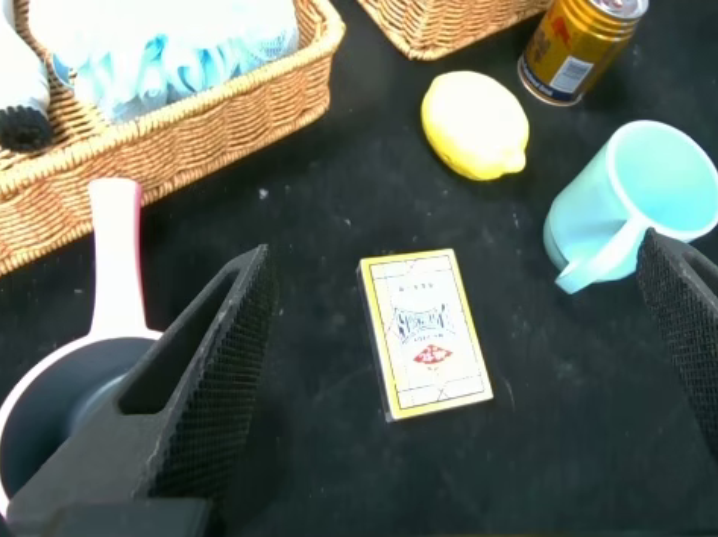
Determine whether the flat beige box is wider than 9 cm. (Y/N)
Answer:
N
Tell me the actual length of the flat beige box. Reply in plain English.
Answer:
Looks like 9.6 cm.
